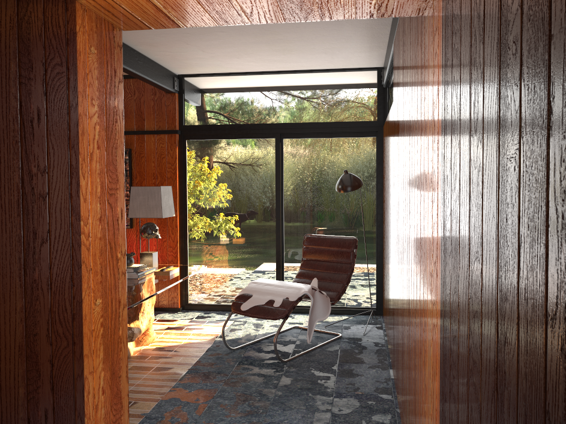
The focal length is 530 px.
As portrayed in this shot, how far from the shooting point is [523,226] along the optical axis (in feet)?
2.49

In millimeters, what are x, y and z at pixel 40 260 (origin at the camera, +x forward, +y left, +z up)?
(1490, 677, -136)

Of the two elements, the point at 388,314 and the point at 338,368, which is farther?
the point at 388,314

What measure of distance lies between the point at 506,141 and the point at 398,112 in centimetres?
253

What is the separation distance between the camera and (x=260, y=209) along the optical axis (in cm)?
571

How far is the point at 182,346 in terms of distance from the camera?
14.9 ft

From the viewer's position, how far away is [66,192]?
1.62 metres

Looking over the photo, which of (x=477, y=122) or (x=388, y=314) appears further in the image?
(x=388, y=314)

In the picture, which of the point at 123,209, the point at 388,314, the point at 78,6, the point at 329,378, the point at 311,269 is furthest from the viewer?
the point at 311,269

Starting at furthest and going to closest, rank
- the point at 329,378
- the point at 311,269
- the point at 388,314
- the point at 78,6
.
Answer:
1. the point at 311,269
2. the point at 388,314
3. the point at 329,378
4. the point at 78,6

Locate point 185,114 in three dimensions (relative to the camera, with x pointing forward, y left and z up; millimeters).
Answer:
(5783, 1057, 1058)

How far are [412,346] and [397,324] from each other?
1052mm

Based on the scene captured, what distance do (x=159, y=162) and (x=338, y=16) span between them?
4.22 meters

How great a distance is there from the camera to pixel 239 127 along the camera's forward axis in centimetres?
568

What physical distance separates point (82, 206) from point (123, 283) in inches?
16.4

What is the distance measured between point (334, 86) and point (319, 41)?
1.10m

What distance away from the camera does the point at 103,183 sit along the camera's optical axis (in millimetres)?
1850

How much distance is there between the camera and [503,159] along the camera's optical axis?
86 cm

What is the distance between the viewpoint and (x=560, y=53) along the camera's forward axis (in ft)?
2.01

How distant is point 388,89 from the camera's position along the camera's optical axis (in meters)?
5.12

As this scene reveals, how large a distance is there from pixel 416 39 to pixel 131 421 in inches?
101

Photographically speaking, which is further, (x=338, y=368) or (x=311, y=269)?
(x=311, y=269)

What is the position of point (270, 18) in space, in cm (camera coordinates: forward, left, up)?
(185, 4, 68)
